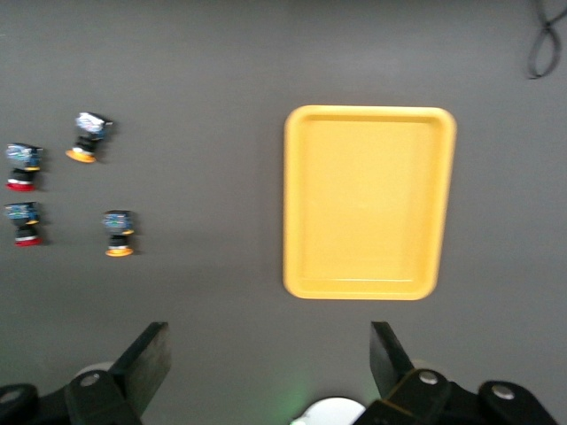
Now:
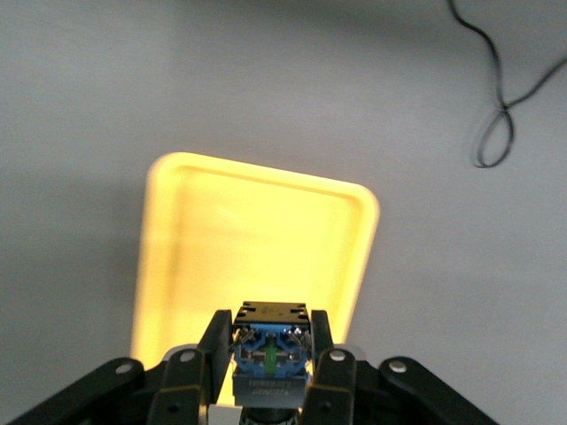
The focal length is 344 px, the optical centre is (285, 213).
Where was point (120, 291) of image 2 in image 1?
[267, 221]
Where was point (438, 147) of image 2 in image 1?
[495, 68]
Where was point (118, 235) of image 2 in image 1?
[262, 178]
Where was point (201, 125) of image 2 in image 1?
[313, 86]
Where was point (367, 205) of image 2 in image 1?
[445, 122]
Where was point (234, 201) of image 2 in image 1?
[343, 138]
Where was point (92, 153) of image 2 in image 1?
[239, 121]
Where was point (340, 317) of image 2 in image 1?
[436, 215]
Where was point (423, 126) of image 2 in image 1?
[480, 54]
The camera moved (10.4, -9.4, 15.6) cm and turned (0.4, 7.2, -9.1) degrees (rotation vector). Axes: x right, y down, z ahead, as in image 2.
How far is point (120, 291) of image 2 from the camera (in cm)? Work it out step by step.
In image 1: (267, 221)
Lens distortion: small
With the camera's turn undone = (267, 221) rotated by (-0.4, -7.2, 9.1) degrees = (222, 217)
Disparity in x = 222 − 120 = 102 px
Pixels from centre = 222 − 285 = -63 px
Depth = (focal length × move right − pixels from centre × move ahead) / disparity = (344 × 10.4 − (-63) × 15.6) / 102 = (3577.6 − (-982.8)) / 102 = 4560.4 / 102 = 44.7 cm
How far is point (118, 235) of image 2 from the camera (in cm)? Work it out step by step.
In image 1: (262, 178)
Lens distortion: small
With the camera's turn undone = (262, 178) rotated by (-0.4, -7.2, 9.1) degrees = (224, 173)
Disparity in x = 224 − 118 = 106 px
Pixels from centre = 224 − 285 = -61 px
Depth = (focal length × move right − pixels from centre × move ahead) / disparity = (344 × 10.4 − (-61) × 15.6) / 106 = (3577.6 − (-951.6)) / 106 = 4529.2 / 106 = 42.7 cm
